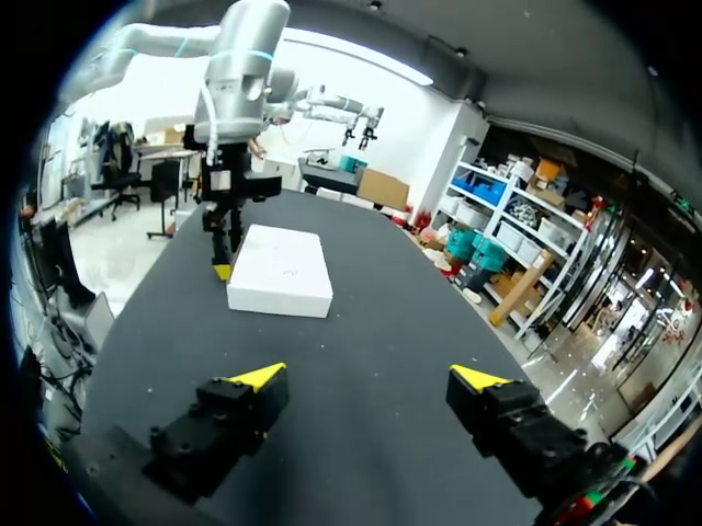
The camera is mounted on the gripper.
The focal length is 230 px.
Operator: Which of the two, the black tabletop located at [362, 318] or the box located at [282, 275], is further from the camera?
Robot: The black tabletop
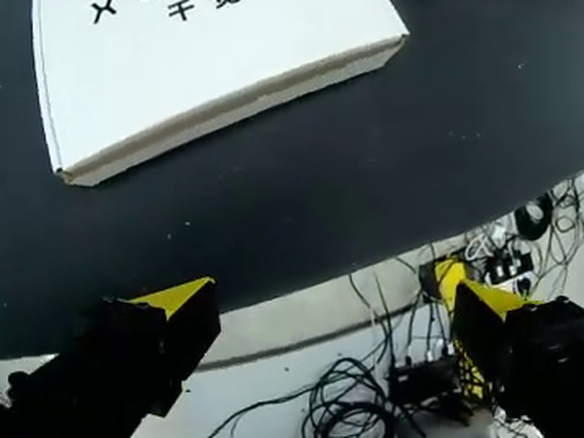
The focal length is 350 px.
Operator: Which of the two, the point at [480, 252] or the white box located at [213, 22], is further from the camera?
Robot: The point at [480, 252]
